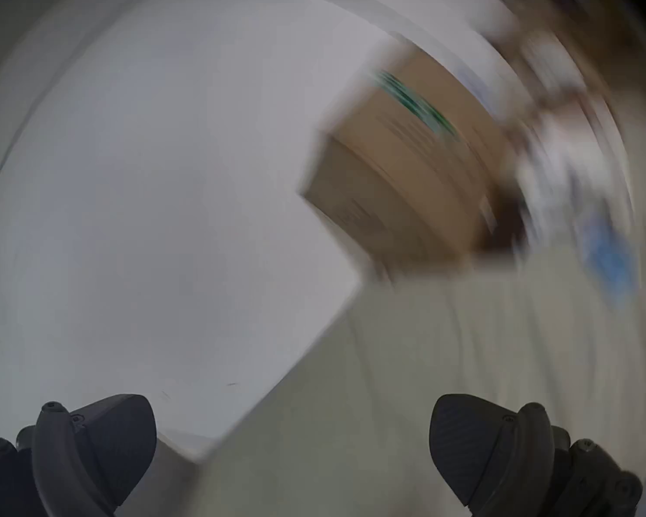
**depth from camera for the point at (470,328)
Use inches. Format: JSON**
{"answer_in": 19.9}

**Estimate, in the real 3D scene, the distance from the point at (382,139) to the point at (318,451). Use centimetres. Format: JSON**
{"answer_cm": 80.5}

